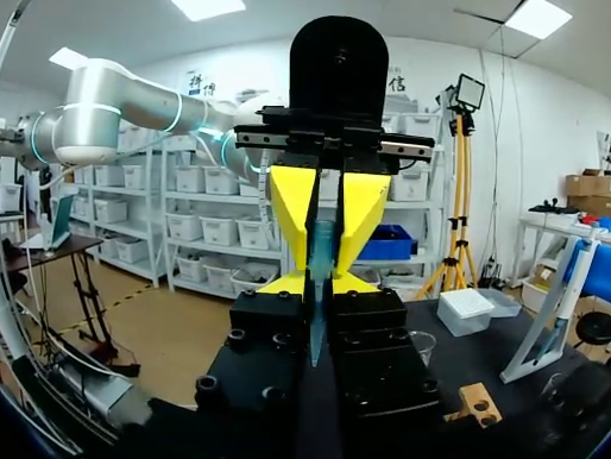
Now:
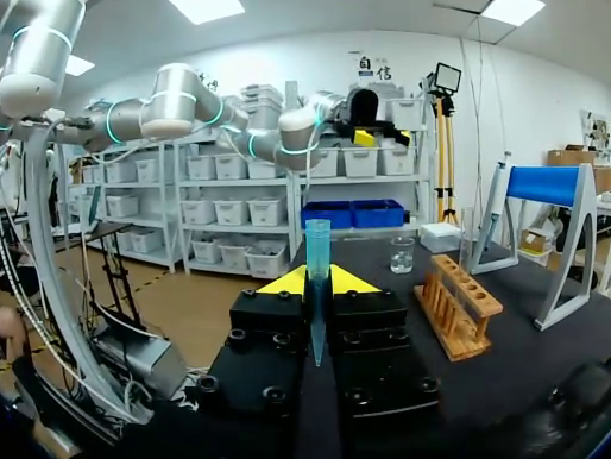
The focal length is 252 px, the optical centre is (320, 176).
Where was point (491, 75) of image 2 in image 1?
[512, 91]
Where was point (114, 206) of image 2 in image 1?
[101, 210]
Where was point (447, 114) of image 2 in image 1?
[466, 134]
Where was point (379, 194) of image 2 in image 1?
[385, 220]
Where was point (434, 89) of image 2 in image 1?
[455, 105]
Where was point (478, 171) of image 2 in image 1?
[494, 197]
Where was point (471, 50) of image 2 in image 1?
[491, 63]
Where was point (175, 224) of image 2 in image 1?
[160, 236]
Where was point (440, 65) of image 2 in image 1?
[463, 78]
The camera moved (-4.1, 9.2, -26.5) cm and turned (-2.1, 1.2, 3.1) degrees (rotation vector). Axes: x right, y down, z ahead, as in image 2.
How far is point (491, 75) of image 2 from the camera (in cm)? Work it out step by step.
In image 1: (512, 91)
Lens distortion: too large to triangulate
Depth by eye: about 242.6 cm
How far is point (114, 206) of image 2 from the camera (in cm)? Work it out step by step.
In image 1: (101, 210)
Lens distortion: too large to triangulate
Depth by eye: about 230.0 cm
